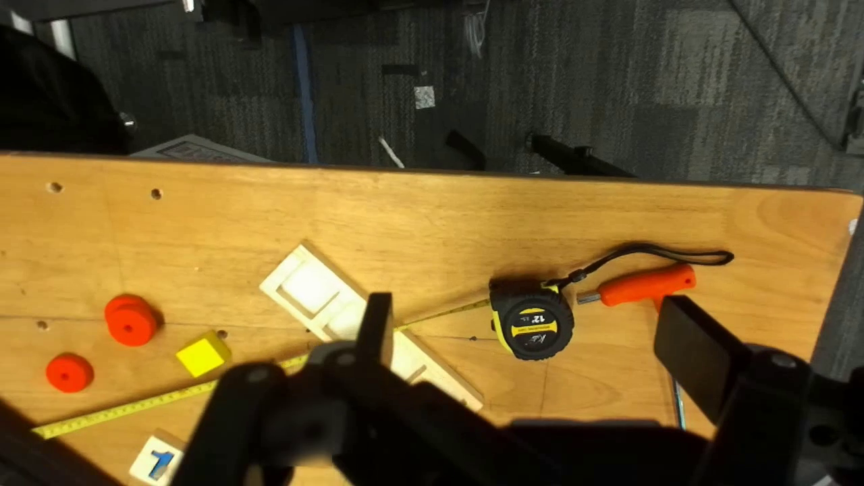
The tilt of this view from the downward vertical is 19 deg.
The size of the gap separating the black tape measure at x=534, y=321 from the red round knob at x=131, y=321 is 28 cm.
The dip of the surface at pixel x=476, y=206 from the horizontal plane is 0 deg.
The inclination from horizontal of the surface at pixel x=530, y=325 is 11 deg.
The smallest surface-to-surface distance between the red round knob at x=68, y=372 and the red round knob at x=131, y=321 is 6 cm.
